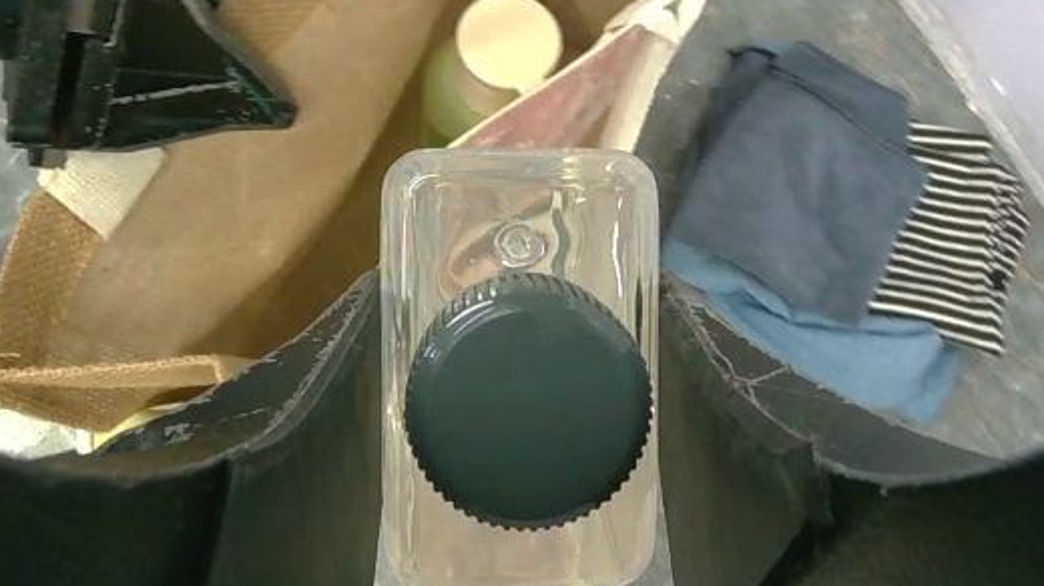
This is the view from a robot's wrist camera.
line length the beige cap at (508, 35) to the dark cap at (527, 394) ... 26.5 centimeters.
depth to the beige cap at (508, 35) ... 36.0 centimeters.
required jaw opening for the dark cap at (527, 394) ... 3.8 centimeters.
farther item, the blue cloth at (888, 364) vs the dark cap at (527, 394) ... The blue cloth.
distance from the blue cloth at (888, 364) to the striped cloth at (960, 243) ... 10.2 centimeters.
